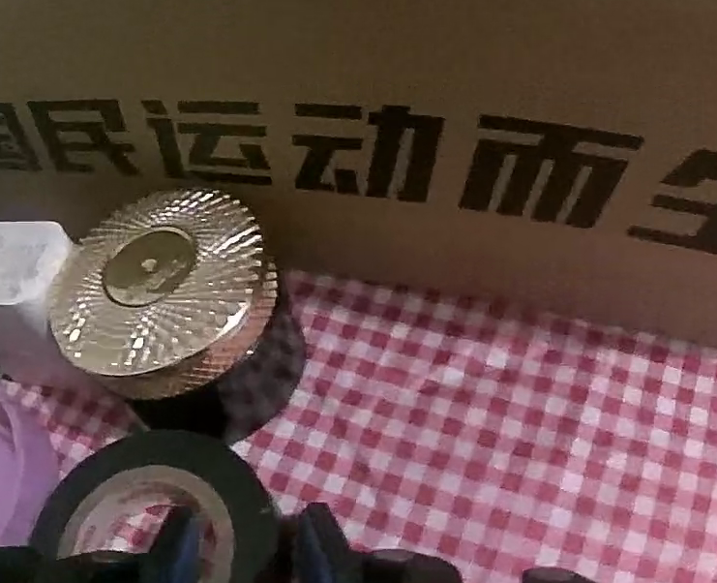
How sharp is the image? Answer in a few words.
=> Slightly blurry and grainy
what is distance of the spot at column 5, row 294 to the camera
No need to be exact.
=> 174 millimeters.
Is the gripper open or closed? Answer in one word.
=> Open
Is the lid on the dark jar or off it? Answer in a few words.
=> On the jar
